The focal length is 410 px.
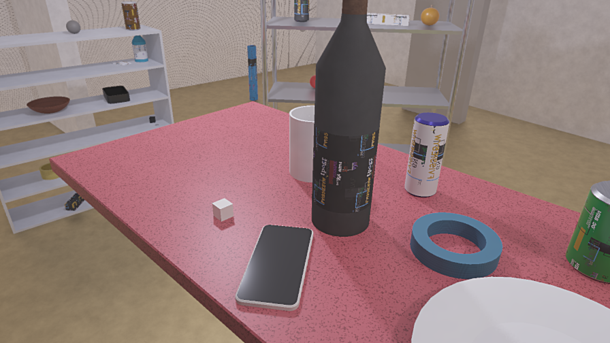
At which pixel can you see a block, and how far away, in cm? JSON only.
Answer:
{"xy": [222, 209], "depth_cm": 60.9}

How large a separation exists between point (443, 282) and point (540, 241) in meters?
0.186

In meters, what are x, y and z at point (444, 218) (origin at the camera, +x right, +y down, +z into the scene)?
(0.201, 0.068, 0.589)

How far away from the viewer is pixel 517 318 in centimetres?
45.1

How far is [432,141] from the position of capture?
63.6 cm

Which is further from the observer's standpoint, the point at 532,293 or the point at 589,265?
the point at 589,265

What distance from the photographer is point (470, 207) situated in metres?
0.662

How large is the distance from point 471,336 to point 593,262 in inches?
8.10

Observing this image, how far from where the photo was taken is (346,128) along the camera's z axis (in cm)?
51.1

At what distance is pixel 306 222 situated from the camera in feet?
2.027

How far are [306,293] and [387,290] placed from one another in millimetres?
97

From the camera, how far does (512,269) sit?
530 mm

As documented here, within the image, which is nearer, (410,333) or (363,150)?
(410,333)

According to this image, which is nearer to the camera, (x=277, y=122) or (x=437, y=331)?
(x=437, y=331)

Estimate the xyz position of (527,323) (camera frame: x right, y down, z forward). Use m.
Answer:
(0.242, 0.165, 0.446)

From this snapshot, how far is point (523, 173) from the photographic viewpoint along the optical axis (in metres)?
2.438

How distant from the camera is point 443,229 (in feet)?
1.948

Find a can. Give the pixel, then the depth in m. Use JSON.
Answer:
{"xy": [426, 154], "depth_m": 0.647}

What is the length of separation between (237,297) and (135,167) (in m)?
0.414

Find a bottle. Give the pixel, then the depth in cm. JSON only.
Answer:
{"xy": [346, 125], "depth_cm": 50.9}
